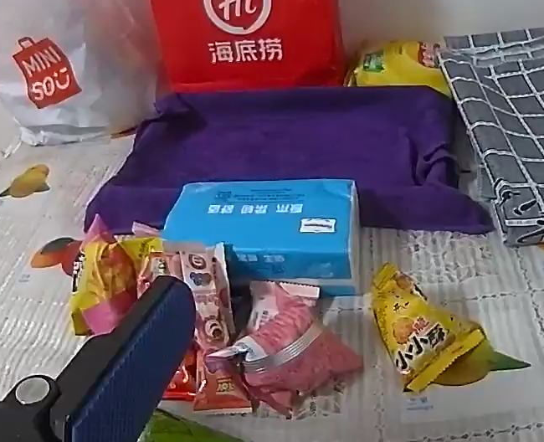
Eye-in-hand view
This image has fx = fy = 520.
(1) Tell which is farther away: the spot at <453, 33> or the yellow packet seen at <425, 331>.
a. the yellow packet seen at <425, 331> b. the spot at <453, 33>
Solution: b
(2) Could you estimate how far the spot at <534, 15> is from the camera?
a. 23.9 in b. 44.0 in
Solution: a
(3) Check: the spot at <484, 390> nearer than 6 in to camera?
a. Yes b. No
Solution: b
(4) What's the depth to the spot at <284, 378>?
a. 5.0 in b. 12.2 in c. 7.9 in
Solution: b
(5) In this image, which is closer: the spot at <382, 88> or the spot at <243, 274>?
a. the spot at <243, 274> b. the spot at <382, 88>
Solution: a
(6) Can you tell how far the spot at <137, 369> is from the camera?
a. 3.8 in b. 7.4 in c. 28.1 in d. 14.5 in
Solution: a
